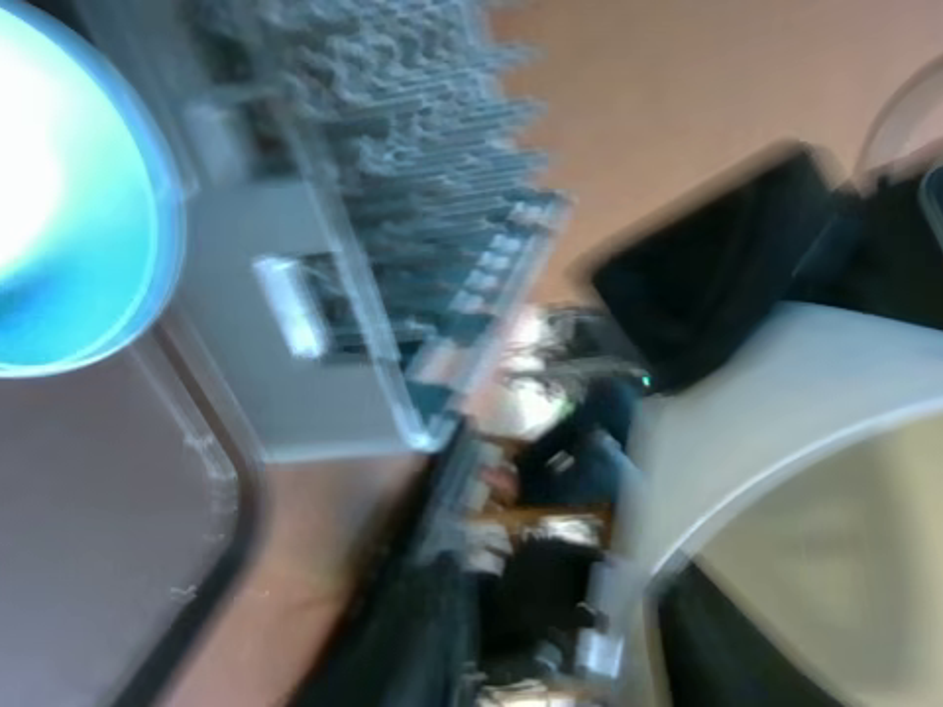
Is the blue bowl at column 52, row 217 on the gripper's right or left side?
Left
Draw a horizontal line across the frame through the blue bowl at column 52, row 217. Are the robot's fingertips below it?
Yes
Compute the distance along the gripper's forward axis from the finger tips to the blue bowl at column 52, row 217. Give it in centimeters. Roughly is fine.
18 cm
